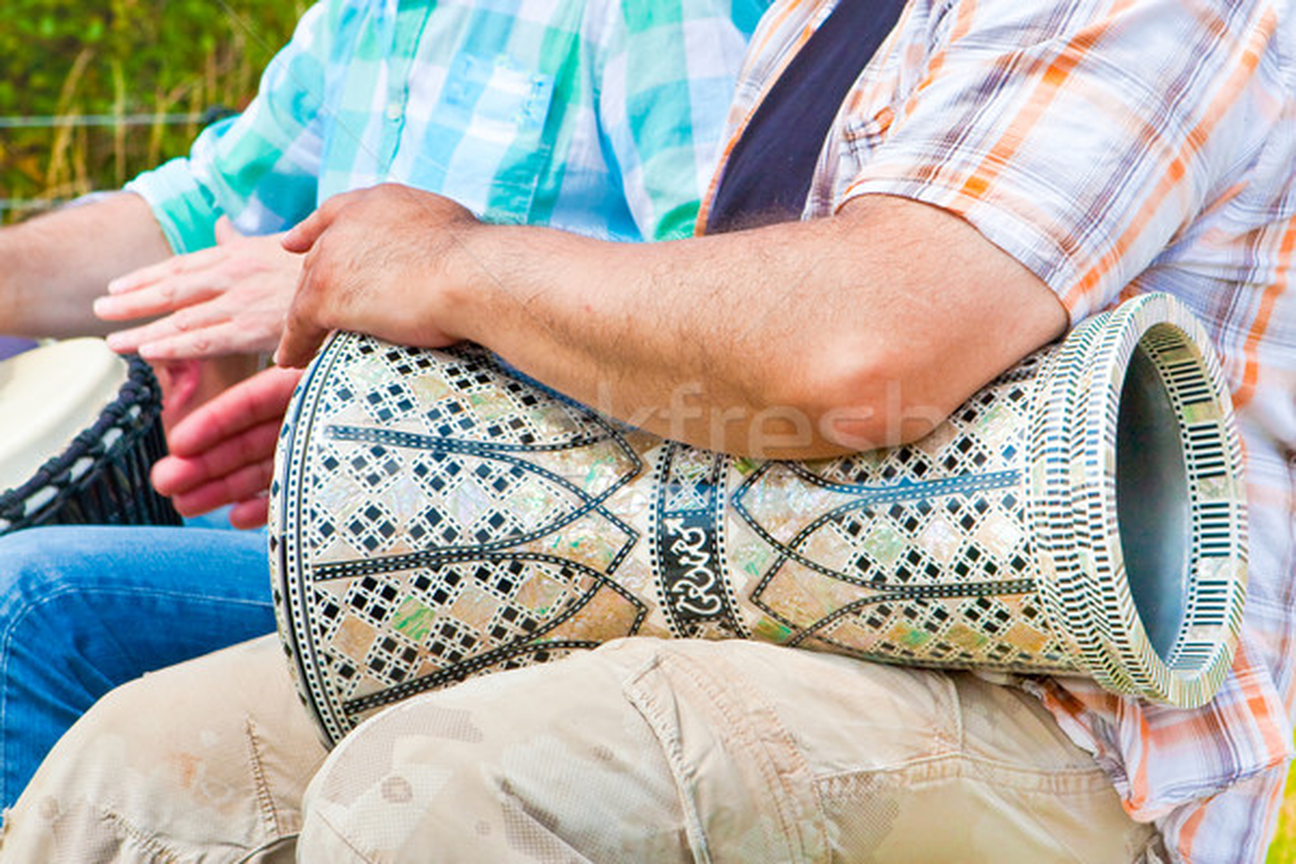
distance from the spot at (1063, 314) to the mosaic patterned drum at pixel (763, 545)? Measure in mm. 161 mm
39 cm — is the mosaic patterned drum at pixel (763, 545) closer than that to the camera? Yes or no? no
